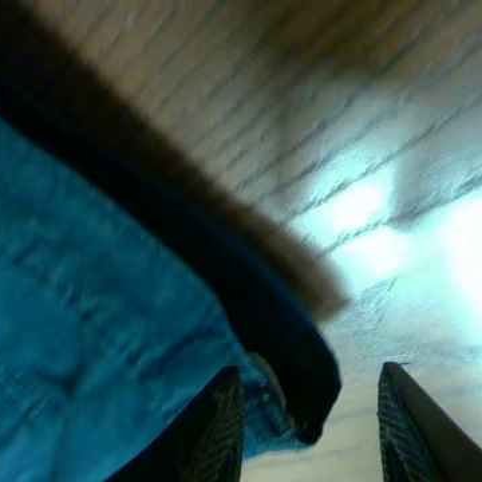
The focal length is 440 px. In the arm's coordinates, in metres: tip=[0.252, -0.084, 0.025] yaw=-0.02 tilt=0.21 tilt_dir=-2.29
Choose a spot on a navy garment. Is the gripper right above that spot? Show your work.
Navy garment: pixel (60, 334)
Where the gripper would land: (327, 282)
Offset right in the image ≈ -0.093 m
Offset up in the image ≈ -0.032 m
Image right, in the arm's axes = (cos(yaw), sin(yaw)) = (cos(-0.02), sin(-0.02)) = (1.000, -0.020)
Image up, in the arm's axes = (-sin(yaw), cos(yaw)) = (0.020, 1.000)
Move = offset right × image right + offset up × image up = -0.093 × (1.000, -0.020) + (-0.032) × (0.020, 1.000) = (-0.094, -0.030) m
Target = tip + move = (0.252, -0.084) + (-0.094, -0.030) = (0.158, -0.114) m
Length of the move = √((-0.094)² + (-0.030)²) = 0.099 m
Lined up (within 0.02 m)? 0.099 ≥ 0.02, so no
